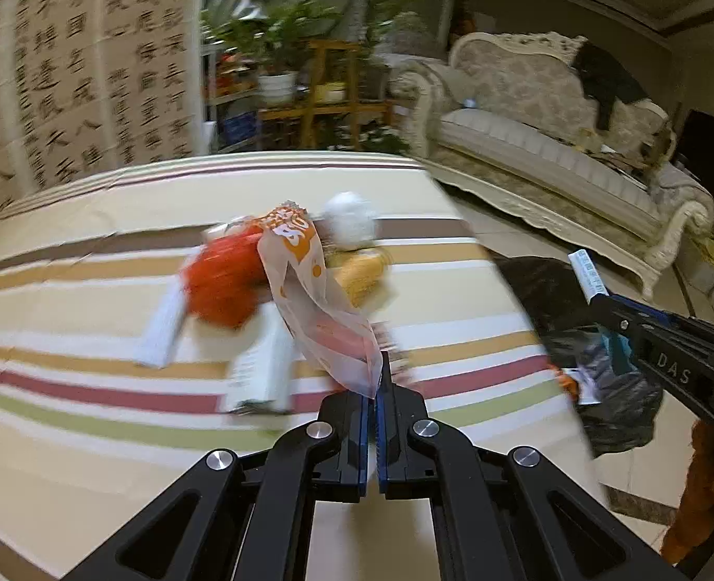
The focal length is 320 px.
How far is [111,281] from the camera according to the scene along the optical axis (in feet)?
0.66

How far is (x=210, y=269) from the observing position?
0.16 meters

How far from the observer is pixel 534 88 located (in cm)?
147.8

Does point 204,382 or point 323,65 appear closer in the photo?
point 204,382

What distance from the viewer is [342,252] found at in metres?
0.24

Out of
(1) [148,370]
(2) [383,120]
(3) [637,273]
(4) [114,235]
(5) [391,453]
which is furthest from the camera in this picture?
(2) [383,120]

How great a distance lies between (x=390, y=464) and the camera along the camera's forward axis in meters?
0.07

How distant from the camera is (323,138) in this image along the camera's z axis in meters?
1.33

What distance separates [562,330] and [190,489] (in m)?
0.49

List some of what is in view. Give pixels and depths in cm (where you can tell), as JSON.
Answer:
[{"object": "orange-print wrapper", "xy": [315, 302], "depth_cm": 10.2}, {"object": "worktop", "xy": [80, 438]}]

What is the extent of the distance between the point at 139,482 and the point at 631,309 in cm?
27.5

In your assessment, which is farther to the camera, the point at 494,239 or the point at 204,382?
the point at 494,239

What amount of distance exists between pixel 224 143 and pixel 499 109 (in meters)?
1.62

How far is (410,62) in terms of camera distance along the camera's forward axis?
1321 millimetres

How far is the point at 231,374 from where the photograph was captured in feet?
0.50

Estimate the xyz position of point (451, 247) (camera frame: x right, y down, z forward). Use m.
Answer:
(0.080, -0.036, 0.263)

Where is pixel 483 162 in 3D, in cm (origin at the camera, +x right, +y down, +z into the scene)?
(62.2, -63.6, 141.1)

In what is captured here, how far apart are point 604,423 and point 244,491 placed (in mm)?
384
